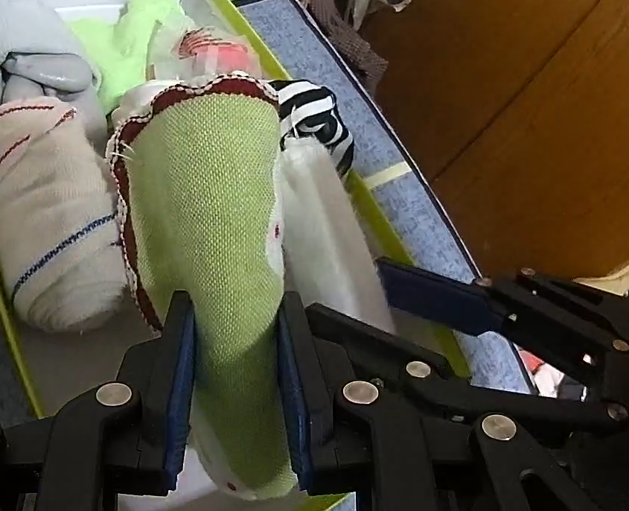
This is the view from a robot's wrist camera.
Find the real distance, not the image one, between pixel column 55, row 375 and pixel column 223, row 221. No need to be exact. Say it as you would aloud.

Eight centimetres.

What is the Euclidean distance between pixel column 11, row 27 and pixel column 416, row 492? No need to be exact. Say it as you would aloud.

Twenty centimetres.

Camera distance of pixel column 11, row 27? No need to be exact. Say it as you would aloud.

Thirteen centimetres.

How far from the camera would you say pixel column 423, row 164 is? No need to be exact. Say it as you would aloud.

One hundred five centimetres.

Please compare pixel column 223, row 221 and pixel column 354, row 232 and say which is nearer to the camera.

Pixel column 223, row 221.

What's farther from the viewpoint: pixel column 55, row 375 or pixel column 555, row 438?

Pixel column 55, row 375.

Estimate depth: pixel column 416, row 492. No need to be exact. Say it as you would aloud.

Six centimetres.

